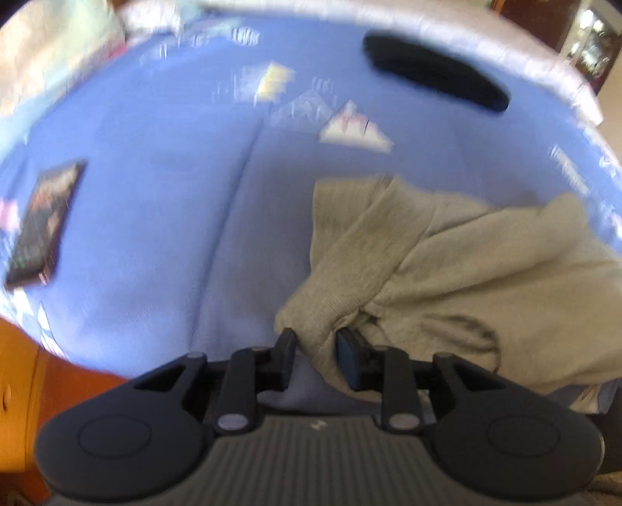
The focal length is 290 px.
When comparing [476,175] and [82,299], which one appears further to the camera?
[476,175]

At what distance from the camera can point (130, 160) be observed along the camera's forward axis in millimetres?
226

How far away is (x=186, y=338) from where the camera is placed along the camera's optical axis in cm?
16.0

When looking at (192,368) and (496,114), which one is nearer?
(192,368)

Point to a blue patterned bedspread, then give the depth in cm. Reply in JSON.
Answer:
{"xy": [156, 234], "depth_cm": 19.1}

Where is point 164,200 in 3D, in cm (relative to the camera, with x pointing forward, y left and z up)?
(20.7, 12.4, 5.3)

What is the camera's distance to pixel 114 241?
0.183 m

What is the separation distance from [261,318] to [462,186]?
9.38 inches

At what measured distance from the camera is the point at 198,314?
0.168 metres

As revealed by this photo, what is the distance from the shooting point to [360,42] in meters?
0.472

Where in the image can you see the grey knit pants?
(447, 269)

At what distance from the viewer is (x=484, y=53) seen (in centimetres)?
56.2

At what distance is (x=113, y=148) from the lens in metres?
0.233

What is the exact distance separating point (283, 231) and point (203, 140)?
0.452 ft

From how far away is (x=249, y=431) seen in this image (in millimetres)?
56

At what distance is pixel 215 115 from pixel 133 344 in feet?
0.808

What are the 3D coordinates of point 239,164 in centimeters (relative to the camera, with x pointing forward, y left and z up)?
(23.8, 6.9, 9.0)

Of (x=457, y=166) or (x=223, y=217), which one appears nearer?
(x=223, y=217)

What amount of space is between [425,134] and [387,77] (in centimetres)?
16.5
